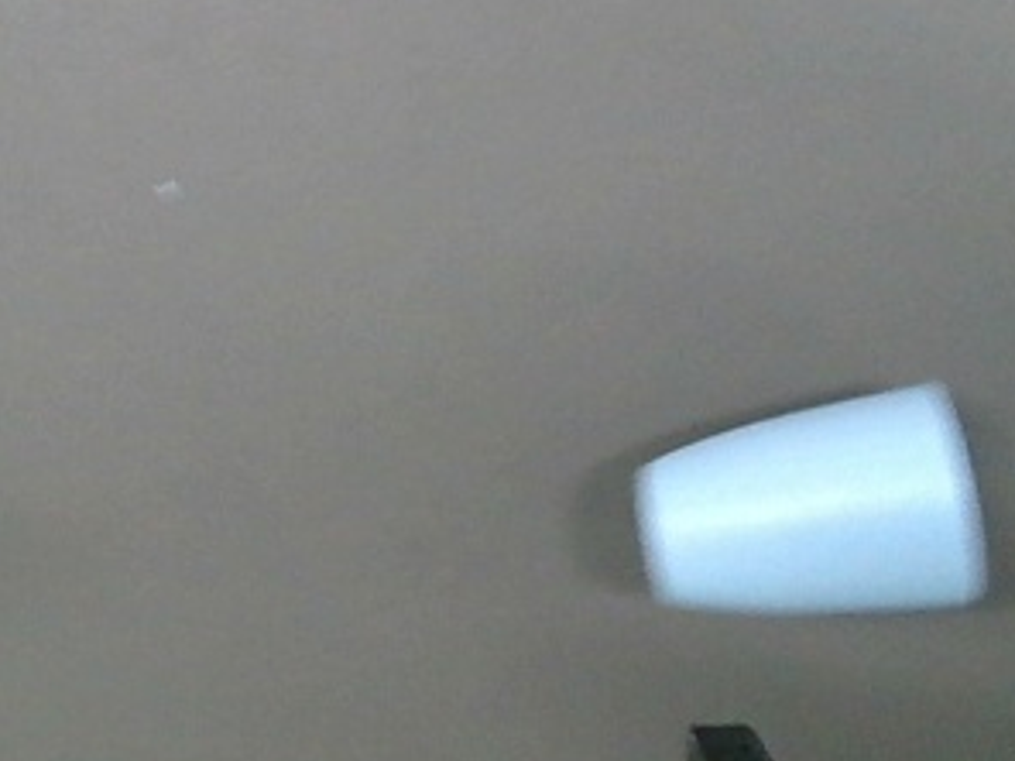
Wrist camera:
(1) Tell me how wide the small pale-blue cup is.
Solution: About 7.5 centimeters
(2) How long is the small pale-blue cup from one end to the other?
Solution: About 12.1 centimeters
